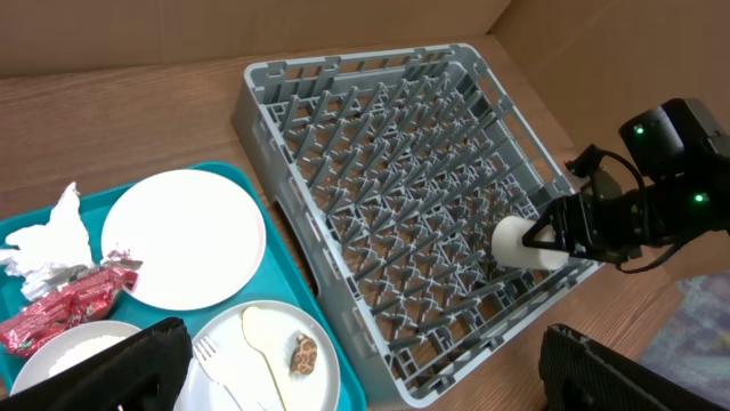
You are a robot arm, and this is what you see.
[request] Find the left/right offset of the small bowl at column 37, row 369 relative to the tips of the gripper. Tell me briefly.
[reply] About 0.308 m left, I think.
[request] Does the TCP fall short of the teal tray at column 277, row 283 after 0.5 m along its heading?
[reply] No.
[request] Left or right of the claw is the teal tray? Tell me briefly.
[reply] Left, as far as I can tell.
